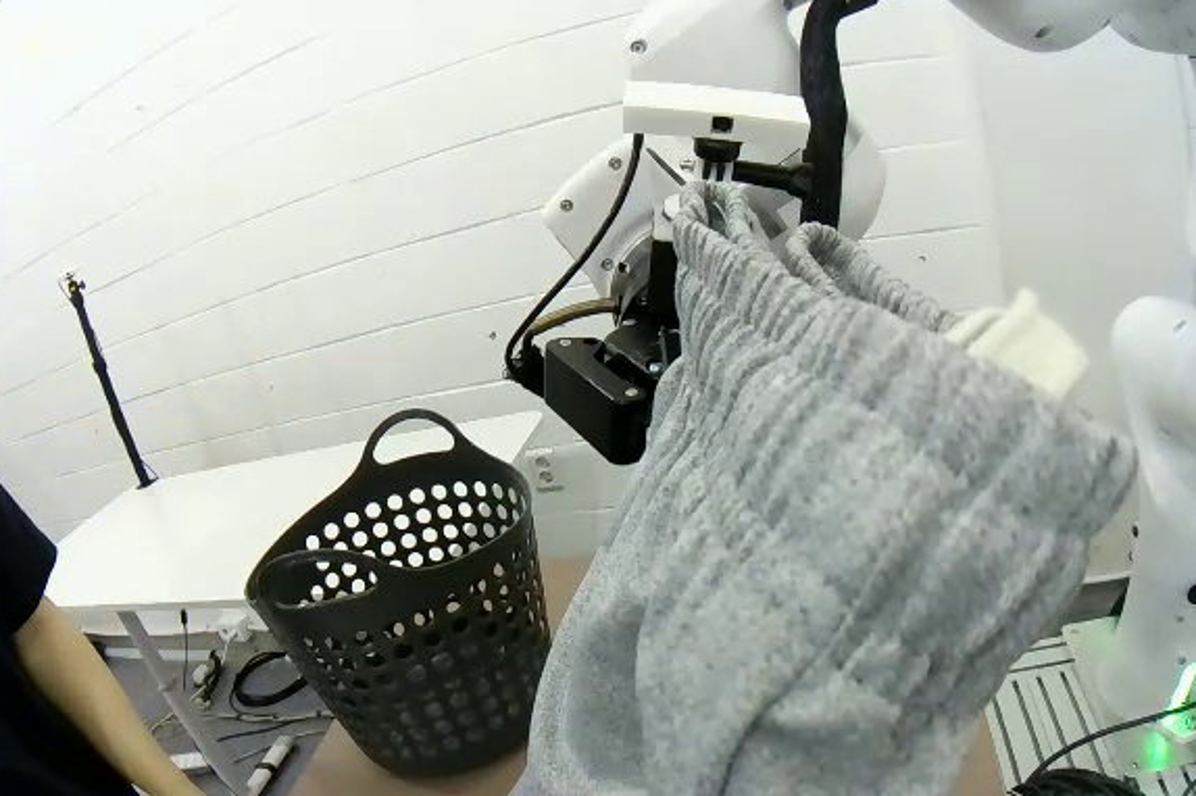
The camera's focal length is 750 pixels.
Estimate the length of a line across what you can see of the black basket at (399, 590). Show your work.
Real span ≈ 23.1 cm
Edge pixels: (334, 714), (528, 497)
Apparent span = √((528 - 334)² + (714 - 497)²) = 291 px
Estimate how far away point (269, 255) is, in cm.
175.2
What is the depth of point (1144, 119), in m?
1.155
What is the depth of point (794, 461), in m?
0.074
